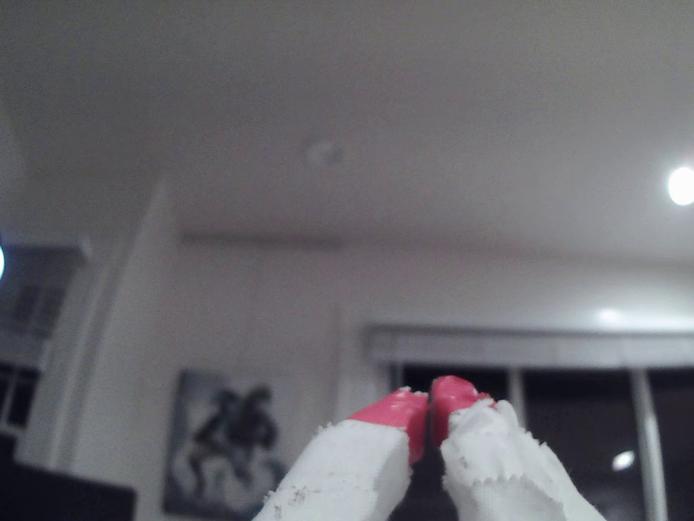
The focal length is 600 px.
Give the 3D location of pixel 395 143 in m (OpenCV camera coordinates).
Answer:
(0.116, -0.281, 1.409)

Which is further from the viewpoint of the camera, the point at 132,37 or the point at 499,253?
the point at 499,253

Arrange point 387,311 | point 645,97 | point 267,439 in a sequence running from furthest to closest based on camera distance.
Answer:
point 387,311 → point 267,439 → point 645,97

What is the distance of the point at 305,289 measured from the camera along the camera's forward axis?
5.385 feet

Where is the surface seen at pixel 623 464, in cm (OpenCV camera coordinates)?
(76.0, 56.5, 140.6)

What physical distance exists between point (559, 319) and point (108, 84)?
1358 mm

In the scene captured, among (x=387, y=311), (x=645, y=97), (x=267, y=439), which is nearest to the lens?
(x=645, y=97)

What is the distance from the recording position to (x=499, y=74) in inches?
47.56

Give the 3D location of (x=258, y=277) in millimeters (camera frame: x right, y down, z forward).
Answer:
(-251, 48, 1667)

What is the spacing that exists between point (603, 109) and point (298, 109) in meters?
0.72

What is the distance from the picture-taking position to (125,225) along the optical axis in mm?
1425

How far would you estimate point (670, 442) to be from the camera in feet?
4.62

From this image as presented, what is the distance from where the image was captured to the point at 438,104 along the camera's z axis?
51.26 inches

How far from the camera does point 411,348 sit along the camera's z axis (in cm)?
153.5

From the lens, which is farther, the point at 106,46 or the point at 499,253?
the point at 499,253

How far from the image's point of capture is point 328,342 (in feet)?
5.10

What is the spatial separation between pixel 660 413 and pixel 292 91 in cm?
133.2

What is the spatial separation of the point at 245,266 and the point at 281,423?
485 mm

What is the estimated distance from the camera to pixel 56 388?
112.1cm

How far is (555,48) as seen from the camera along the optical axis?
1134mm

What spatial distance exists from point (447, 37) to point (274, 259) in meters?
0.82

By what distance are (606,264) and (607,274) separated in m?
0.04
